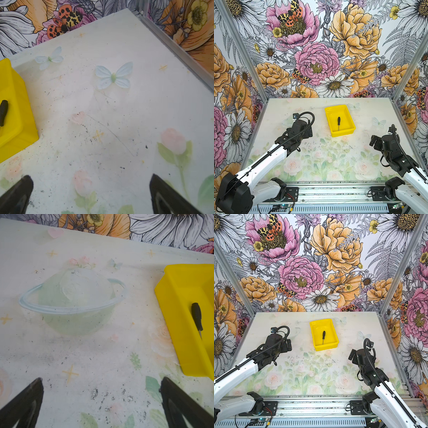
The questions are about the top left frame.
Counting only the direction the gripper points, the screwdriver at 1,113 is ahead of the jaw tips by 224 millimeters.
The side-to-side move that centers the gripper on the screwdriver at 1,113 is 233 millimeters to the left.
